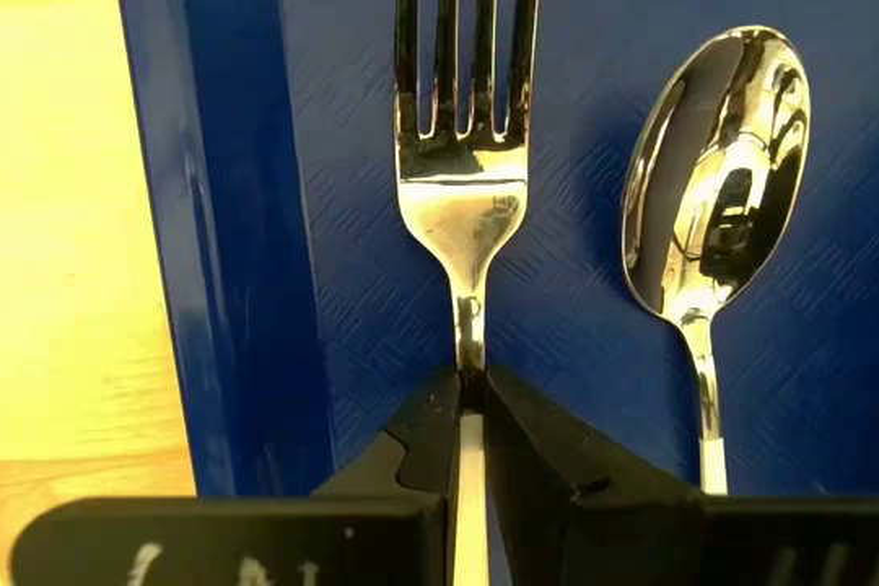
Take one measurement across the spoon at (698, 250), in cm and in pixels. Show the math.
Physical span ~ 2.9 cm
Edge pixels: (620, 232), (761, 266)
Span in the image = sqrt((761 - 620)**2 + (266 - 232)**2) = 145 px
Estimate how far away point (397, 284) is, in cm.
11.1
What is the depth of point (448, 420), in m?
0.078
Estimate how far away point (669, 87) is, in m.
0.095
